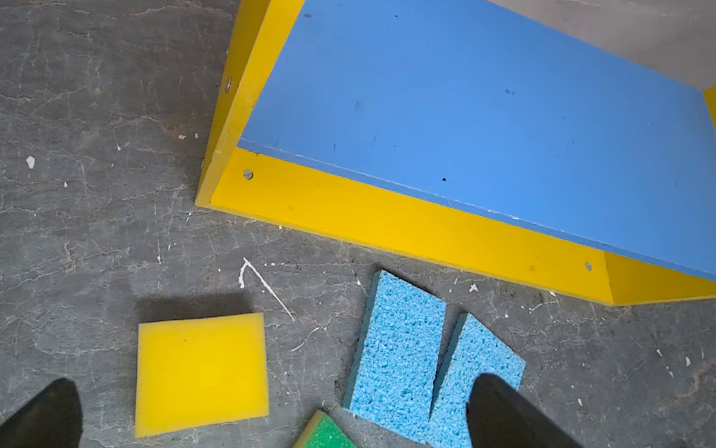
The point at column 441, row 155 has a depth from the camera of 309 millimetres.
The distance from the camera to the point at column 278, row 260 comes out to 379 millimetres.
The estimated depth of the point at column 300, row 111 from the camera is 261 millimetres.
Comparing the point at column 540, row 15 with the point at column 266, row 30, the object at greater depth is the point at column 540, row 15.
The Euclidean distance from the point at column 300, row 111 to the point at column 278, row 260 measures 161 millimetres.
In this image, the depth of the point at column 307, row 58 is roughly 274 millimetres.
